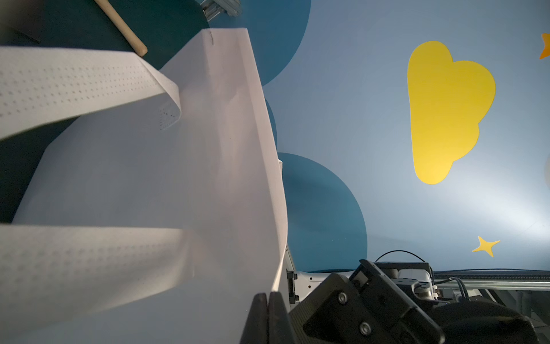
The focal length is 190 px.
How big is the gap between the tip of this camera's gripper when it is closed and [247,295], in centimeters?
3.2

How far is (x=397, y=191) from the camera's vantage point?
23.88 inches

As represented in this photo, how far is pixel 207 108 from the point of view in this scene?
0.136 metres

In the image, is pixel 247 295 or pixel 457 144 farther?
pixel 457 144

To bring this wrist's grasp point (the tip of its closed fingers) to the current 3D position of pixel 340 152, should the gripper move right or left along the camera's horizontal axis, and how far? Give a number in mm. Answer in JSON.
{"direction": "right", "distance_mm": 222}

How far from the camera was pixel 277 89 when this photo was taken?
2.026 ft

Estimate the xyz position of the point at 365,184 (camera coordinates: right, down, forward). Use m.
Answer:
(0.307, -0.001, 0.630)

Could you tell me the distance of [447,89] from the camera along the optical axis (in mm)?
491

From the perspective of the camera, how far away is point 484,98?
474 millimetres

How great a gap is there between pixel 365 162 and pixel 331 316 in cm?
55.0

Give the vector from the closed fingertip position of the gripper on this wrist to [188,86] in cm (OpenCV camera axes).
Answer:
(-6.2, -11.9, 4.7)

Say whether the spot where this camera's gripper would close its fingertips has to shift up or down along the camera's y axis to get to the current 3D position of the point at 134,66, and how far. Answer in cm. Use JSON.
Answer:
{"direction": "up", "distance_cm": 11.7}

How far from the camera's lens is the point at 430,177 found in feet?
1.856

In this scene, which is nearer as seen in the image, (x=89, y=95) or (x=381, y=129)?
(x=89, y=95)

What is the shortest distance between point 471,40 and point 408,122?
197 millimetres

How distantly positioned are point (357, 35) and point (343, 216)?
1.677ft

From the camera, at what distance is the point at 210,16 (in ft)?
1.943

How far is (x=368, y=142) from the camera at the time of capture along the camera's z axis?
58.4 centimetres

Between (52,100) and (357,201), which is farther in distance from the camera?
(357,201)

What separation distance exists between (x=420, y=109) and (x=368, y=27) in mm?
247

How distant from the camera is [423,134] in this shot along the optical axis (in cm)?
53.6

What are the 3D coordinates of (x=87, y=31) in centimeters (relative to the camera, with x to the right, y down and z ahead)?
(-28.4, -22.2, 29.7)

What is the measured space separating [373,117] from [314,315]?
1.850 ft

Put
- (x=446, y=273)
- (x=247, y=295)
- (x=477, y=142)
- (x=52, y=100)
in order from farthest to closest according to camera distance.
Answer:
(x=446, y=273)
(x=477, y=142)
(x=247, y=295)
(x=52, y=100)

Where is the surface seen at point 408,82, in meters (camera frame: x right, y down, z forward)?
(0.362, -0.254, 0.509)

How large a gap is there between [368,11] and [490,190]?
1.831 feet

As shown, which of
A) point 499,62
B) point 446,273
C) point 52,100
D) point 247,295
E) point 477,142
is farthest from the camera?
point 446,273
